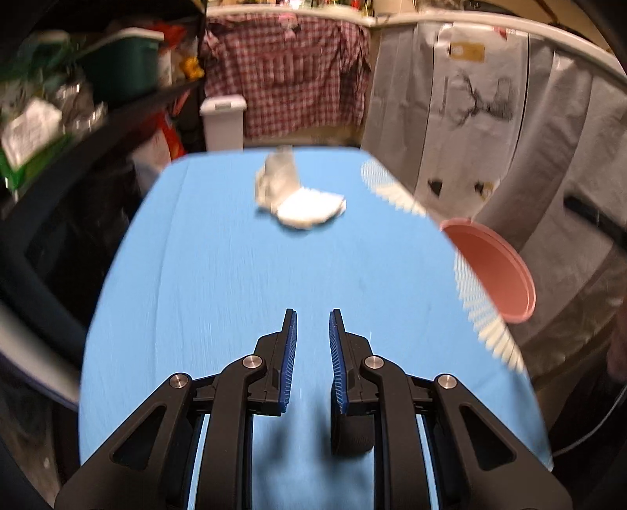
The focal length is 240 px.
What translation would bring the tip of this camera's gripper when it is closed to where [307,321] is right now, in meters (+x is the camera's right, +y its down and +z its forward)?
(-0.006, 0.027, 0.089)

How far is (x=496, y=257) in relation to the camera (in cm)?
43.2

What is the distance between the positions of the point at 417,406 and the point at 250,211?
312 millimetres

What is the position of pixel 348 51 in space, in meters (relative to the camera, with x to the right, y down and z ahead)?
(0.165, -0.974, 0.838)

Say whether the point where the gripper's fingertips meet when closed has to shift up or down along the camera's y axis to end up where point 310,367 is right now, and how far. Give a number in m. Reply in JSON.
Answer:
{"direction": "down", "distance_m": 0.059}

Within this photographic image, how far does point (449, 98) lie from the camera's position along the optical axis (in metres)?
0.49

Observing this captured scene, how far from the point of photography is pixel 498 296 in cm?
42.5

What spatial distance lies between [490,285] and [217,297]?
55.9cm

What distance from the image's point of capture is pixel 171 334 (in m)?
0.19

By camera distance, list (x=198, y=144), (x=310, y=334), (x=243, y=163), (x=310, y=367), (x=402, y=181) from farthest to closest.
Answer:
(x=198, y=144) → (x=402, y=181) → (x=243, y=163) → (x=310, y=334) → (x=310, y=367)

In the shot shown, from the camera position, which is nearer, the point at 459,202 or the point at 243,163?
the point at 243,163

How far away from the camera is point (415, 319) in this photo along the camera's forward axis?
23.1 centimetres

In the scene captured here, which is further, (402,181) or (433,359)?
(402,181)

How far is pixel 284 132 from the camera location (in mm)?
1123

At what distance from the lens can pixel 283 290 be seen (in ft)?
0.79

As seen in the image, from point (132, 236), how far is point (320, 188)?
0.997 feet

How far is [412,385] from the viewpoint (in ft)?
0.23

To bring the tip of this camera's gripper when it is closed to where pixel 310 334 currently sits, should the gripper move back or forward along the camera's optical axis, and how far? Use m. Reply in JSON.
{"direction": "forward", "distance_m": 0.079}

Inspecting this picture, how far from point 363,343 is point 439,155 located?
2.377 ft

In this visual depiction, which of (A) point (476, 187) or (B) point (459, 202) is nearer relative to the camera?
(A) point (476, 187)

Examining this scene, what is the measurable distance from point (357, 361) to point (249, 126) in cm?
122.3

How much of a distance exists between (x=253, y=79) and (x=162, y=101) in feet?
2.18

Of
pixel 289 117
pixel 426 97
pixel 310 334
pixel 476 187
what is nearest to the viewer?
pixel 310 334

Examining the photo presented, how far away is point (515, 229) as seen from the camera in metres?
0.41

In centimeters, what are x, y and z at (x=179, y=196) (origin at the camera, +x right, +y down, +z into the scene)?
(-21.8, -9.6, 34.1)

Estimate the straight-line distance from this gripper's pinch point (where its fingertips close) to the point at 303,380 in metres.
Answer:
0.08

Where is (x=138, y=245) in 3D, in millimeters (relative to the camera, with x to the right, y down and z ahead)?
(-231, -13, 256)
